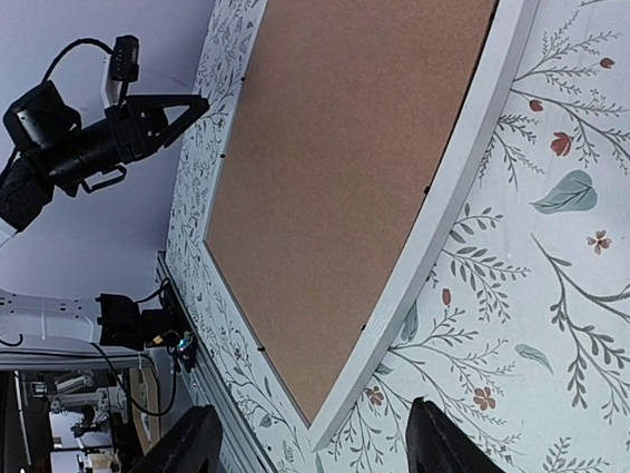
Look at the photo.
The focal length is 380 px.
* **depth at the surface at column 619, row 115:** 5.0 inches
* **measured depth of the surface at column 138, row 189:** 28.2 inches
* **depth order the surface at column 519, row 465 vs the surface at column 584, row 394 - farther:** The surface at column 519, row 465
